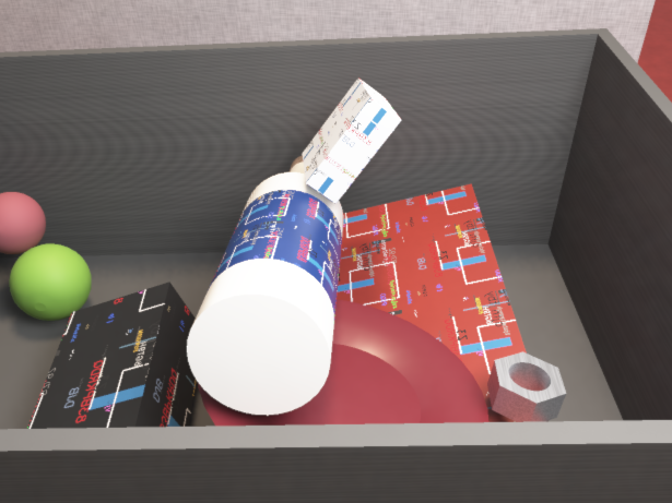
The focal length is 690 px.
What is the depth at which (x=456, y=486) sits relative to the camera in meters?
0.283

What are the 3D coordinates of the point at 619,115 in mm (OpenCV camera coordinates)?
(213, -103, 534)

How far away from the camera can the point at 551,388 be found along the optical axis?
0.410 m

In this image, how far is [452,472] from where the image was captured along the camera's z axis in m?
0.277

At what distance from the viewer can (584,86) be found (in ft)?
1.967

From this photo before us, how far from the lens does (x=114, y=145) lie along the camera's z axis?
62.0 centimetres

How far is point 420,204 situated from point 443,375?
20.0 cm

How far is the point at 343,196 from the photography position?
663 millimetres

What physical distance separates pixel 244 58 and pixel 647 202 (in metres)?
0.328

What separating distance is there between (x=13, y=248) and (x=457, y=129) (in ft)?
1.337

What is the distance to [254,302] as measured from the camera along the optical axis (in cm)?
34.5

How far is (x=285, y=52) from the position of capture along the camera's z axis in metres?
0.570

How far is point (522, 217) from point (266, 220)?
34.2cm

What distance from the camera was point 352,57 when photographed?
57.5 cm

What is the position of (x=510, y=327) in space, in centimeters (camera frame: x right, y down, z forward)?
(12.0, 5.3, 48.1)

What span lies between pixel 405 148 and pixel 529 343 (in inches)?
7.97

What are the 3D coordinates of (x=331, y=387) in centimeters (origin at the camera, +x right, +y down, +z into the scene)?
(-0.3, 8.6, 43.6)
